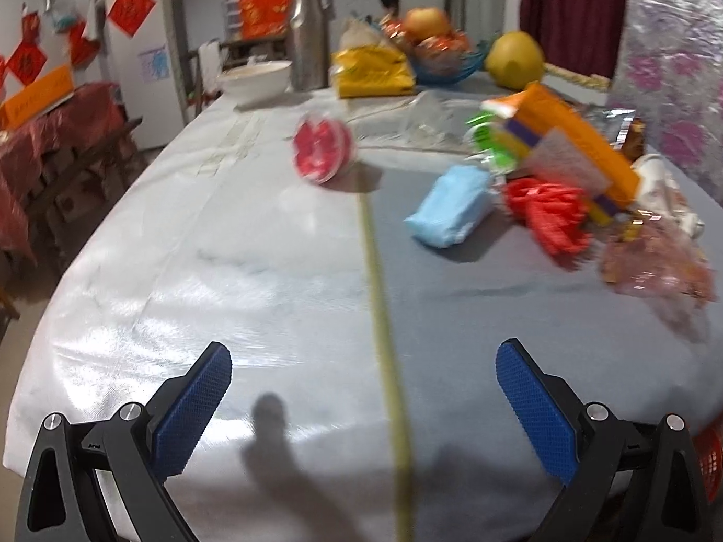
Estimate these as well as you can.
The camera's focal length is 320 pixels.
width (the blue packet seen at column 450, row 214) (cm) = 3.6
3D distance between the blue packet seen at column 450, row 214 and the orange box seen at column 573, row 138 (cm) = 9.9
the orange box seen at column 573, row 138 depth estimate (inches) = 6.5
